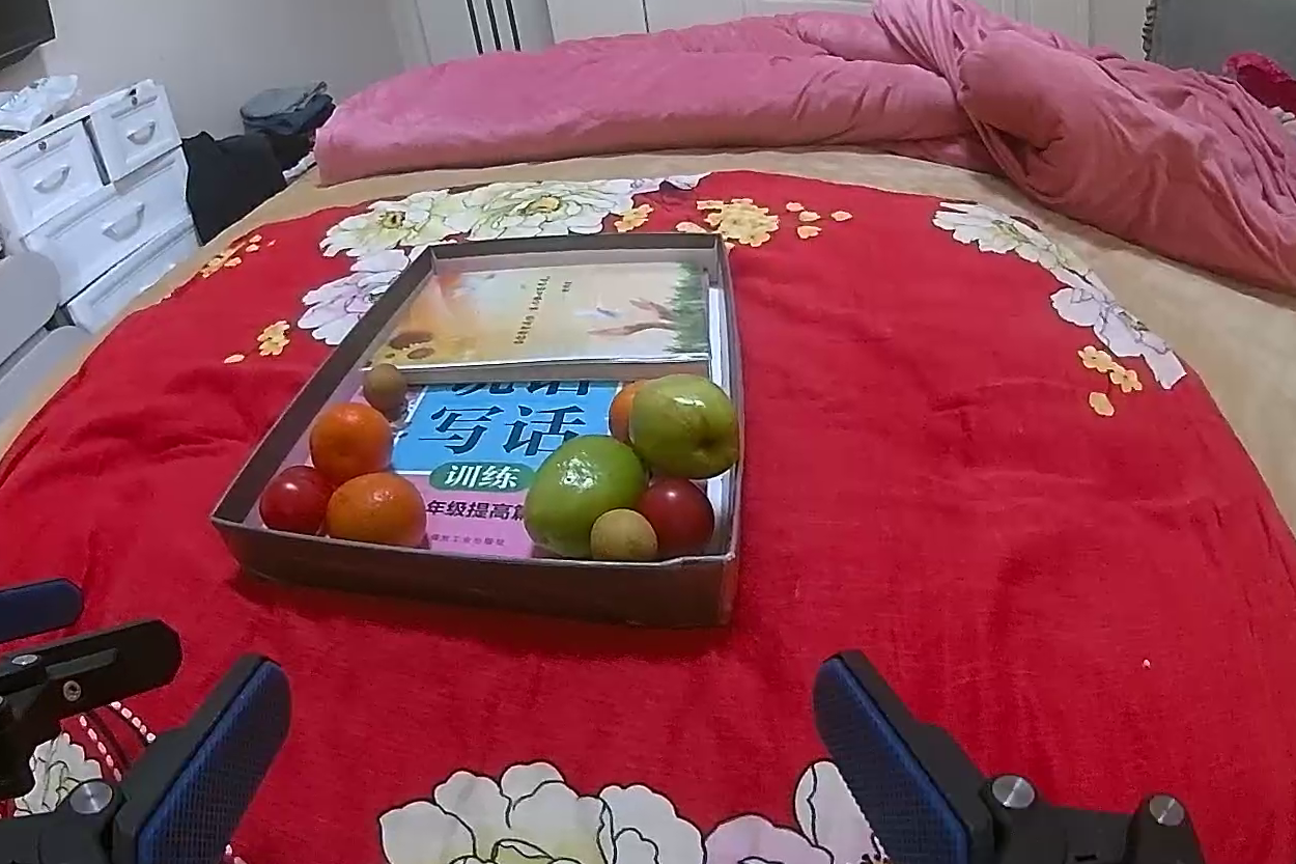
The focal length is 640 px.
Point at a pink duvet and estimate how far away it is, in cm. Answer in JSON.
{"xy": [842, 78], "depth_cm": 62.2}
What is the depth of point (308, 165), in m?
1.71
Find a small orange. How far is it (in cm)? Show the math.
Position in the image: (375, 508)
Opposite edges: (329, 502), (425, 512)
Apparent span = √((425 − 329)² + (512 − 502)²) = 97 px
Real span ≈ 4.0 cm
Distance from the camera = focal length × real span / apparent span = 640 × 4.0 / 97 = 26.4 cm
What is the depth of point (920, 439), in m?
0.27
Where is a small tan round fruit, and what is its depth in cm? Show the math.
Position in the image: (623, 536)
Opposite edges: (590, 535), (655, 535)
Apparent span = 655 − 590 = 65 px
Real span ≈ 2.3 cm
Distance from the camera = focal length × real span / apparent span = 640 × 2.3 / 65 = 22.6 cm
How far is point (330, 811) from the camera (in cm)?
18.8
